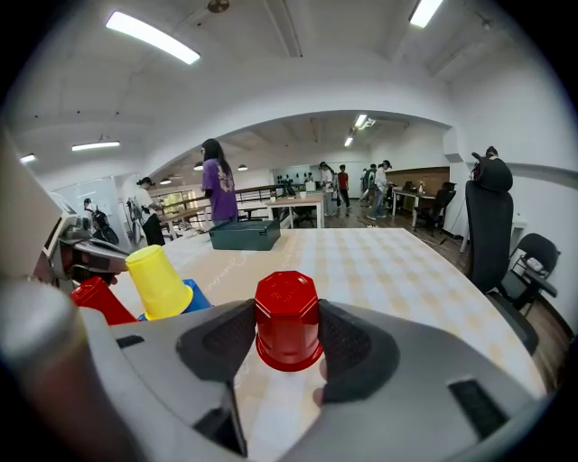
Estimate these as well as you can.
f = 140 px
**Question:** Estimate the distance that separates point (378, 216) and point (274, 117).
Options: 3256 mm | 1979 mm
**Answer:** 3256 mm

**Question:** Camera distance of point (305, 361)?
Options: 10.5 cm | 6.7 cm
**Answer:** 10.5 cm

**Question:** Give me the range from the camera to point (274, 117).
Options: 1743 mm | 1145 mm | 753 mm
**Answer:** 1743 mm

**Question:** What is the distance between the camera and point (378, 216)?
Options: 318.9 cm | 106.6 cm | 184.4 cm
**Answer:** 318.9 cm

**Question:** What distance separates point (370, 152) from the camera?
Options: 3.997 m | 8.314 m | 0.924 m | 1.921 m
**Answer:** 3.997 m

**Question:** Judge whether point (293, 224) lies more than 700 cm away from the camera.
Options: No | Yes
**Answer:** No

